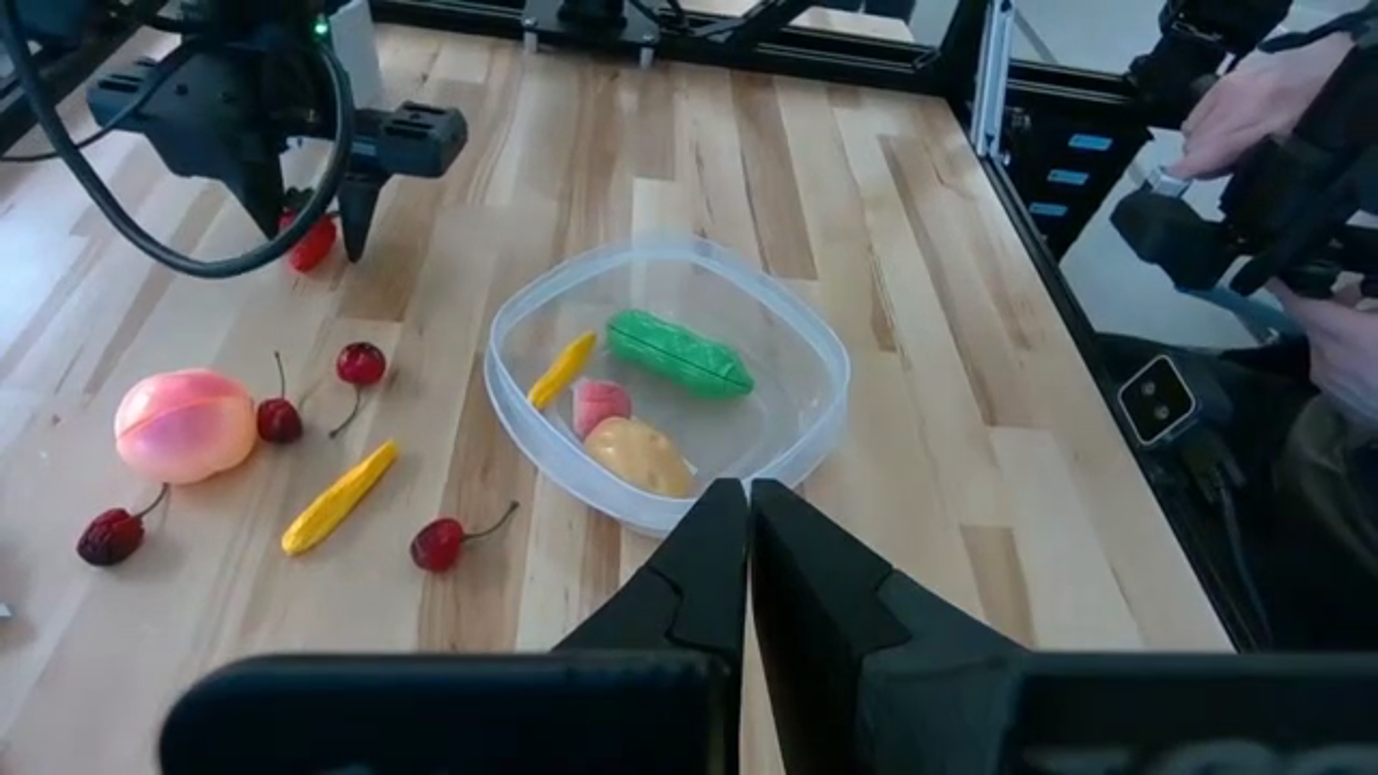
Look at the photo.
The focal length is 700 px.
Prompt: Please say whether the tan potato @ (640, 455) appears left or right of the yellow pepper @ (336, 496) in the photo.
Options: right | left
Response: right

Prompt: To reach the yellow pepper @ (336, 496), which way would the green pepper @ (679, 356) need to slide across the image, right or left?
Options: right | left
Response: left

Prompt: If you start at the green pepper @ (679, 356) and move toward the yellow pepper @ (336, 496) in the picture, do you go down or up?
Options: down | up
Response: down

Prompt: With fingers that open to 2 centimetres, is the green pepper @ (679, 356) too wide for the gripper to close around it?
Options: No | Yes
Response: Yes

